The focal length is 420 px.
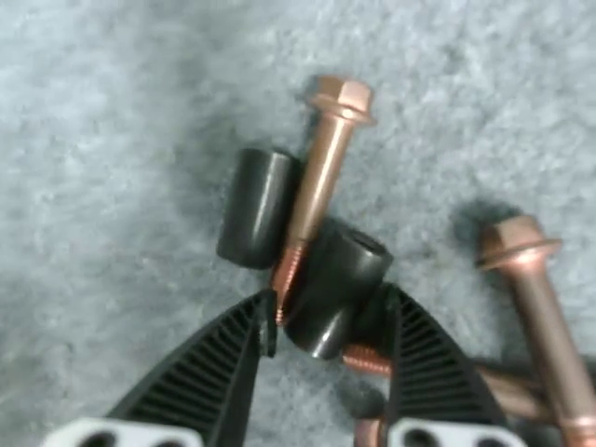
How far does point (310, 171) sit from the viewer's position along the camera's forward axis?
0.118 meters

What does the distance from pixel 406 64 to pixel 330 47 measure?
23 mm

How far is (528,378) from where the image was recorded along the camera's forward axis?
109mm

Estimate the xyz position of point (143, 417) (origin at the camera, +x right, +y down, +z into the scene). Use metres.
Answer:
(-0.030, 0.036, 0.077)

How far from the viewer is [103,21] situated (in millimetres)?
150

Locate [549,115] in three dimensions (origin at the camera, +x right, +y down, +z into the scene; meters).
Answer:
(0.060, -0.027, 0.105)

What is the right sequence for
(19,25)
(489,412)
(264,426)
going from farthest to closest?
(19,25)
(264,426)
(489,412)

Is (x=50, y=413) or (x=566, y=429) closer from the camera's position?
(x=566, y=429)

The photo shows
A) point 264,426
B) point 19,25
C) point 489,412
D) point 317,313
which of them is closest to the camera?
point 489,412

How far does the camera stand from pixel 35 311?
170 mm

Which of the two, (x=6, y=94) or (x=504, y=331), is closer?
(x=504, y=331)

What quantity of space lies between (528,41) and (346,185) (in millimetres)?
58

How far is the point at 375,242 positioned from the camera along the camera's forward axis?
0.385 ft

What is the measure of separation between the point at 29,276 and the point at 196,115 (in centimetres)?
10.0

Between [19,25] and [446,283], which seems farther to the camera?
[19,25]

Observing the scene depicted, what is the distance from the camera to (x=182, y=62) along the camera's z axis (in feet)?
0.458

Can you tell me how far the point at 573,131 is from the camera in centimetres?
10.3

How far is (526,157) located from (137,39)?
12.9cm

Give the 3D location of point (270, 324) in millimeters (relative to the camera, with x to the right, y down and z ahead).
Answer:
(-10, 27, 111)

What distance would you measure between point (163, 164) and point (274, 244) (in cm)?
5.3

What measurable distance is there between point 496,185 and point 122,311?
132 mm

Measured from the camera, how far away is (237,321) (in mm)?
109

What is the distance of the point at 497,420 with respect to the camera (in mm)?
78
